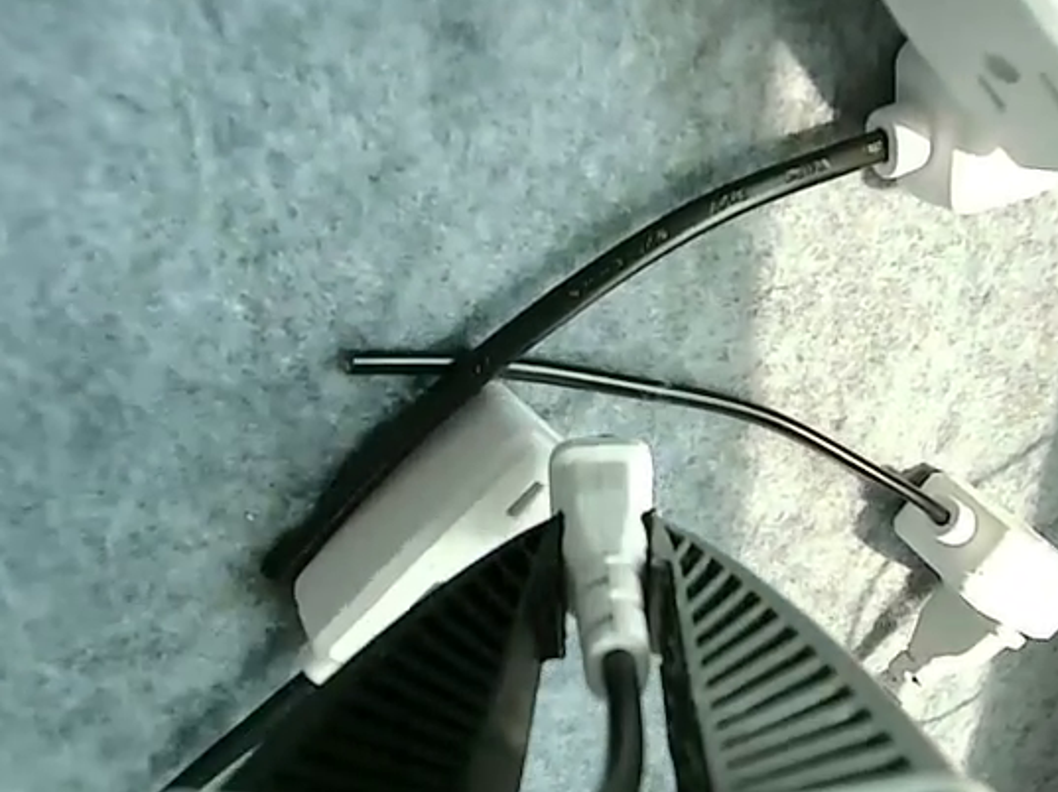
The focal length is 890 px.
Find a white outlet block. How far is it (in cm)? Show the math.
Pixel: (404, 542)
Opposite edges: (306, 632), (547, 426)
Size in pixels = √((547 − 306)² + (632 − 426)²) = 317 px
Real size ≈ 5.0 cm
Depth = focal length × real size / size in pixels = 890 × 5.0 / 317 = 14.0 cm
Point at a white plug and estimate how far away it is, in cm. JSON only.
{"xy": [601, 487], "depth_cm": 12.6}
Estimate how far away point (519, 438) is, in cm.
14.2
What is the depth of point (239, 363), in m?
0.129
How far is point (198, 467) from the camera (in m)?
0.134
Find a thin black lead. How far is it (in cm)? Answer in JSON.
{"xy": [690, 398], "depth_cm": 16.5}
